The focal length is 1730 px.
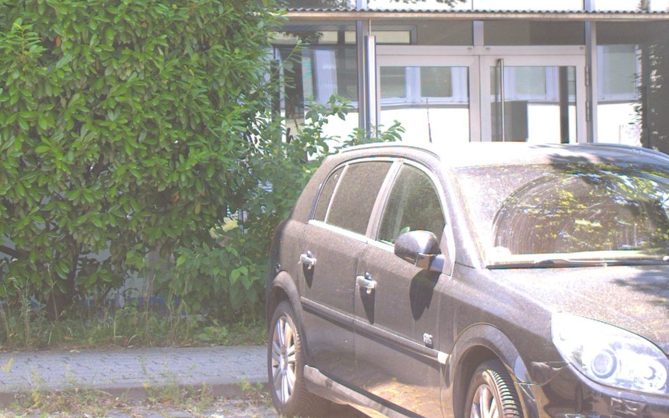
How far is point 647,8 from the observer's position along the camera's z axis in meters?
19.2

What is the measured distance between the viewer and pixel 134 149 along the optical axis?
11804 mm

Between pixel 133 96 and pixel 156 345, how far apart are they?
169cm

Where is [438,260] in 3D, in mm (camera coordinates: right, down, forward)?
(436, 215, 7308)

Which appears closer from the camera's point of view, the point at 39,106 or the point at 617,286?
the point at 617,286

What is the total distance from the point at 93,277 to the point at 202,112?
5.77 ft

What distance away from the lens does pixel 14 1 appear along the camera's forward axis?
11.4m

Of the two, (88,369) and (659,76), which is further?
(659,76)

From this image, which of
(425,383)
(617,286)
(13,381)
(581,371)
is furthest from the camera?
(13,381)

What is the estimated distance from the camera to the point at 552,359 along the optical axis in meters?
6.17

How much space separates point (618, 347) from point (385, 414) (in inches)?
78.0

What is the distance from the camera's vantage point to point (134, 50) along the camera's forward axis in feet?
38.7

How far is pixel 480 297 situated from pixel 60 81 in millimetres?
5215

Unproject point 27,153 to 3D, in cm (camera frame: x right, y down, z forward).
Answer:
(-204, -36, 1144)

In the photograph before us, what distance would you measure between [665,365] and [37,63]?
6262 mm

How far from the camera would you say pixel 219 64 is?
12195 mm

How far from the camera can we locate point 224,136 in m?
12.2

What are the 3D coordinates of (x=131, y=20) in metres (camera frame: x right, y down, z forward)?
(-1.35, -1.25, 11.49)

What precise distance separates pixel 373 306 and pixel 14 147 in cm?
423

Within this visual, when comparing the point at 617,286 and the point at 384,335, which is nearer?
the point at 617,286

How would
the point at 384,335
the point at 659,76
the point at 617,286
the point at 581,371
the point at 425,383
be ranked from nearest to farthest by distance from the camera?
the point at 581,371, the point at 617,286, the point at 425,383, the point at 384,335, the point at 659,76

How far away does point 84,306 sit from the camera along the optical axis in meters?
13.1

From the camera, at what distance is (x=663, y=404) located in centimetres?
606
